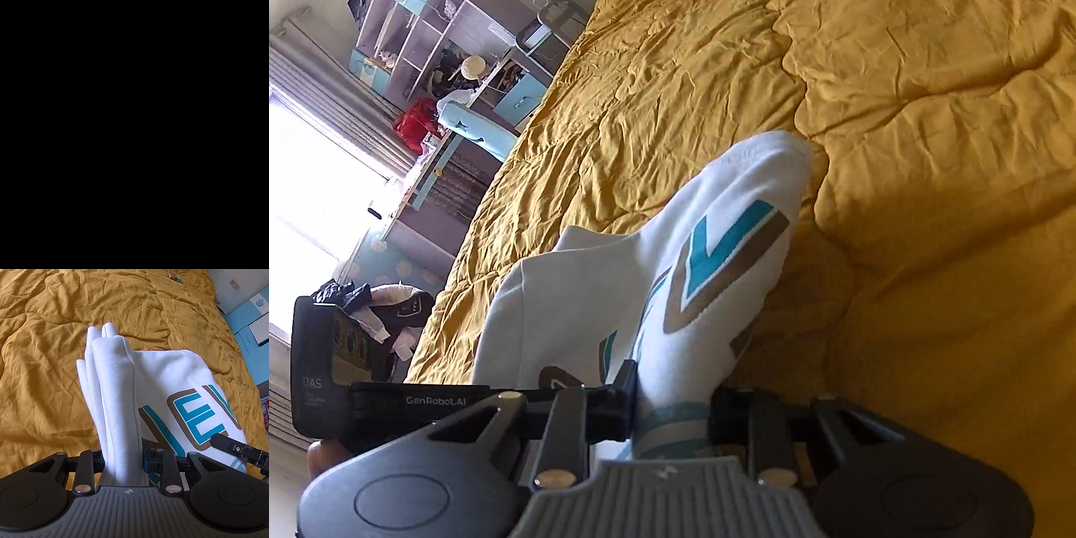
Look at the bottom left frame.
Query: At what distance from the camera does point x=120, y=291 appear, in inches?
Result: roughly 13.4 in
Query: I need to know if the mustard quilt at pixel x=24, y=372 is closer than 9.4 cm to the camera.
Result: no
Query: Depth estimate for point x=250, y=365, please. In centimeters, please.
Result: roughly 146.7 cm
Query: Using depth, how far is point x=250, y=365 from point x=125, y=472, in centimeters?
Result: roughly 205.2 cm
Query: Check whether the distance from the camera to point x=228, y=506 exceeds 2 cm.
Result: yes
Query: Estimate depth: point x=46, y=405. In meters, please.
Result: roughly 0.173 m
